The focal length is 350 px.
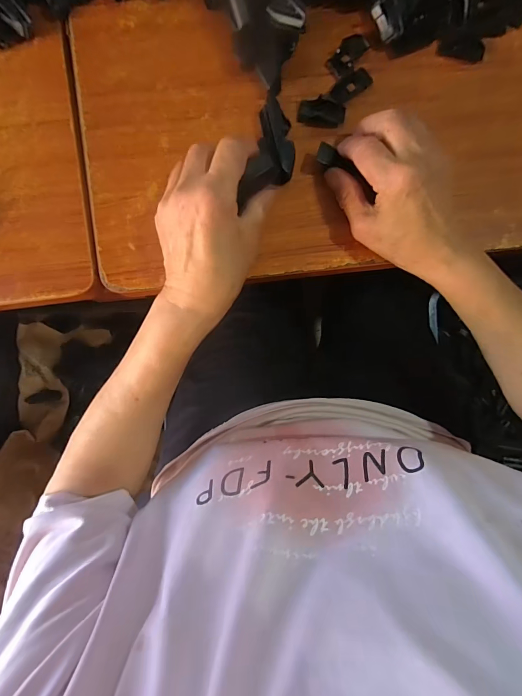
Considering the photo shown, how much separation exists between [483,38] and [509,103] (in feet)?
0.208

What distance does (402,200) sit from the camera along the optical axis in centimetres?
27.1

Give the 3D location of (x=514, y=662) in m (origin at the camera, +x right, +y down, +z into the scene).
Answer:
(0.106, 0.131, 0.147)

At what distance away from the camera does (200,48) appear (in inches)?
12.77

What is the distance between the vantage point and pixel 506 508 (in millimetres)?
226

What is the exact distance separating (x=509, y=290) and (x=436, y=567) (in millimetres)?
233

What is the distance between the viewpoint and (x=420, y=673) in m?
0.144

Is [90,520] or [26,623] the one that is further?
[90,520]

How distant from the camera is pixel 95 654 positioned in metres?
0.178

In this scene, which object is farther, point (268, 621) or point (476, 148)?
point (476, 148)

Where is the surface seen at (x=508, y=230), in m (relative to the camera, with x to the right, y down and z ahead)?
(0.236, -0.112, 0.337)

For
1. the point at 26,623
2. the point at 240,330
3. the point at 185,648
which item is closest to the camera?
the point at 185,648

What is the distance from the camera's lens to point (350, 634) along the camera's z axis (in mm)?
163

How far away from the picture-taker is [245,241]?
0.275 m

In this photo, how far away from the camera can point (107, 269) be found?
32.1 cm

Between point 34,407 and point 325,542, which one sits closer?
point 325,542

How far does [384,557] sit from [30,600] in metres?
0.211

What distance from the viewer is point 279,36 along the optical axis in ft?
0.981

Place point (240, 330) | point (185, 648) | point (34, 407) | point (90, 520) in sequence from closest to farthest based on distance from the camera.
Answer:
point (185, 648) → point (90, 520) → point (240, 330) → point (34, 407)

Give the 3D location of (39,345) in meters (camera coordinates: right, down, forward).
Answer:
(-0.477, -0.006, 0.758)

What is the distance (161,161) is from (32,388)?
2.304 feet

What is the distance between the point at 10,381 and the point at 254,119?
0.783 m

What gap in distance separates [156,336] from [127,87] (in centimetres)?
23.7
